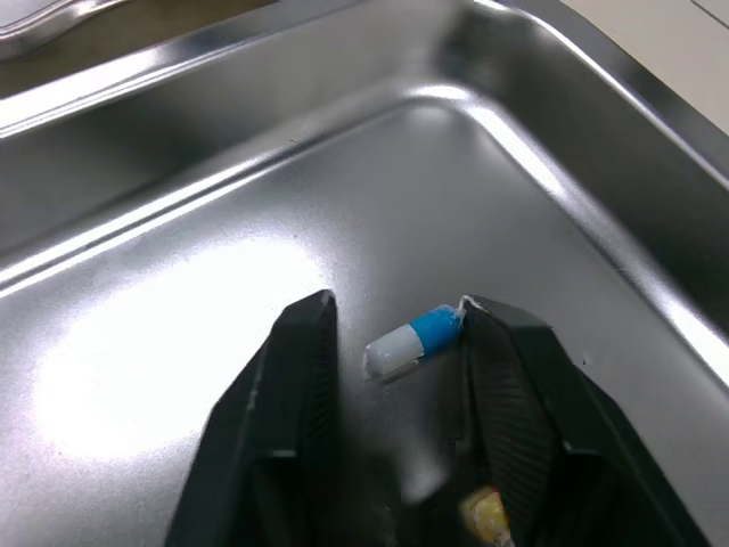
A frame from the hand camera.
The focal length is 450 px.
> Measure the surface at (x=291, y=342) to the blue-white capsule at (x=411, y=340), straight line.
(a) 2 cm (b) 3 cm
(b)
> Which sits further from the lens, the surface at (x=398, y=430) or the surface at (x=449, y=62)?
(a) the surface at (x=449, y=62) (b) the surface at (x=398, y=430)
(a)
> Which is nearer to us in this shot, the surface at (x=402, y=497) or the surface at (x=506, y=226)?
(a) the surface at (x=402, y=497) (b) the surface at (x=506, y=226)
(a)
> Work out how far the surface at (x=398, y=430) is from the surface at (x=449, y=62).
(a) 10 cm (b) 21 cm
(a)
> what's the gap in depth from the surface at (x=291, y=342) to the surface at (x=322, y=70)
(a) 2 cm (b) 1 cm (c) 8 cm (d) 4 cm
(d)
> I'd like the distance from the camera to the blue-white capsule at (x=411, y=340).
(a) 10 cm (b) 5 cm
(a)
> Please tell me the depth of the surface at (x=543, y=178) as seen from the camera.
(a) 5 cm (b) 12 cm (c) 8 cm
(b)
